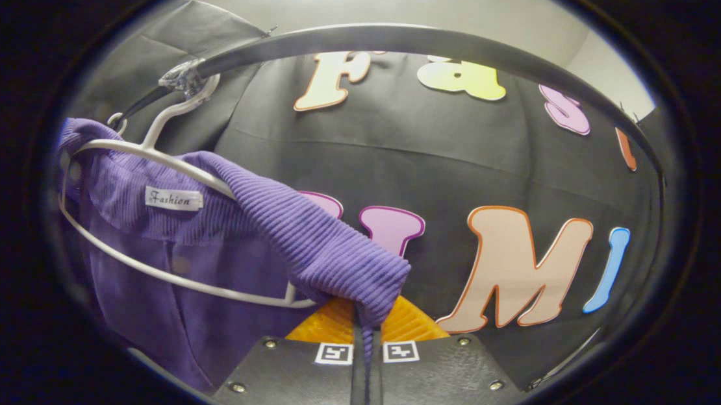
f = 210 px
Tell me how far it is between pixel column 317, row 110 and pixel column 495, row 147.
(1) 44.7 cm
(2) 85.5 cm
1
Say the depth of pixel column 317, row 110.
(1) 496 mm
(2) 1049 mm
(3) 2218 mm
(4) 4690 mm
1
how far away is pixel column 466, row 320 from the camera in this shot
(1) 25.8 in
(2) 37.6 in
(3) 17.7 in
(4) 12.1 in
4
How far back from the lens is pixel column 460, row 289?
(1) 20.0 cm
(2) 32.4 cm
2
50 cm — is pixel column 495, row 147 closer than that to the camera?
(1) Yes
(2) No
1
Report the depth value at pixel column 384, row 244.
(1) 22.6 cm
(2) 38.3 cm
2
